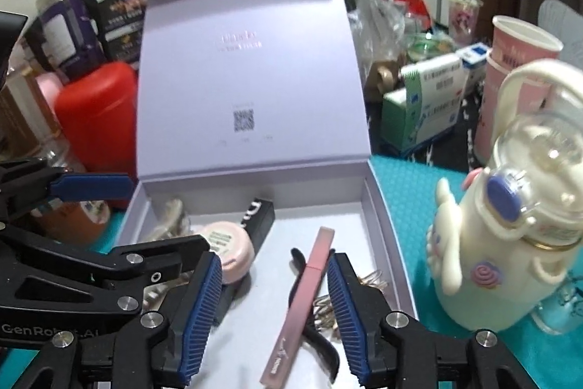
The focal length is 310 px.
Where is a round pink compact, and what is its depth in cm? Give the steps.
Position in the image: (229, 239)
Edge pixels: (217, 221), (244, 276)
Size in the image = sqrt((244 - 217)^2 + (276 - 221)^2) = 61 px
Physical size ≈ 4.8 cm
Distance = focal length * physical size / size in the image = 310 * 4.8 / 61 = 24.4 cm
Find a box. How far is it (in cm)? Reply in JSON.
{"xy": [251, 105], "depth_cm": 27.9}
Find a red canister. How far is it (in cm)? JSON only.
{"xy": [94, 107], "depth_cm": 25.7}
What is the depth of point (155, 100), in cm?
28.9
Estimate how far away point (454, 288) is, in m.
0.140
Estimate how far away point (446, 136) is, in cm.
37.7
